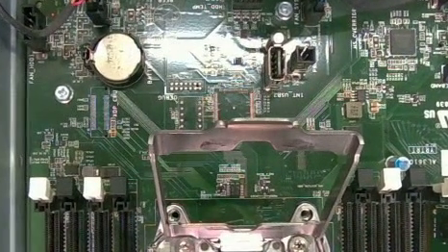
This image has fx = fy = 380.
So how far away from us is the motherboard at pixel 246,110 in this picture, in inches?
~6.4 in.
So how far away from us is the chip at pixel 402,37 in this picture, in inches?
~6.5 in.
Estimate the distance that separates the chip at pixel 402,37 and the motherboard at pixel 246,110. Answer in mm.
~75 mm.
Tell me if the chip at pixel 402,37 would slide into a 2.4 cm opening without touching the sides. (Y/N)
Y.
